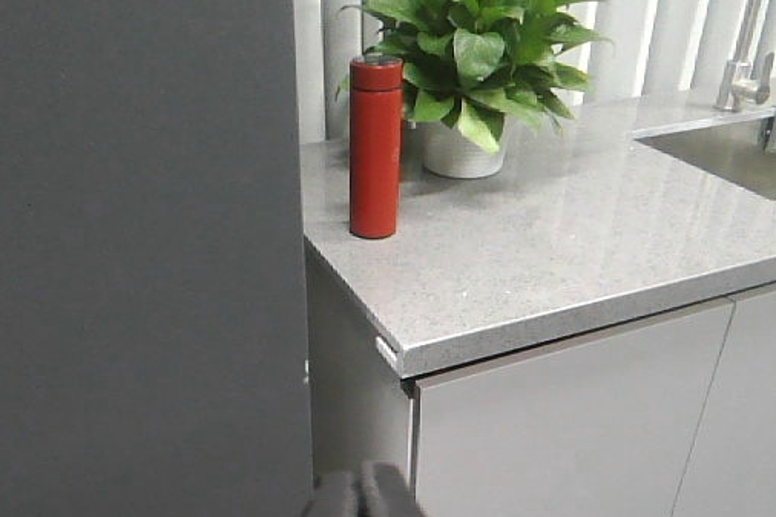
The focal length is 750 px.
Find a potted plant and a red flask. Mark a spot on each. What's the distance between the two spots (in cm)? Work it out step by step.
Potted plant: pixel (470, 59), depth: about 96.3 cm
Red flask: pixel (378, 146), depth: about 92.1 cm
Gap across the image: about 16.9 cm
Depth gap = 96.3 - 92.1 = 4.2 cm
Distance = sqrt(gap across the image^2 + depth gap^2) = sqrt(16.9^2 + 4.2^2) = 17.4 cm
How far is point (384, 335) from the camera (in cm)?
81.7
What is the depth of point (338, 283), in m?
0.912
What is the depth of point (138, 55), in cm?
49.3
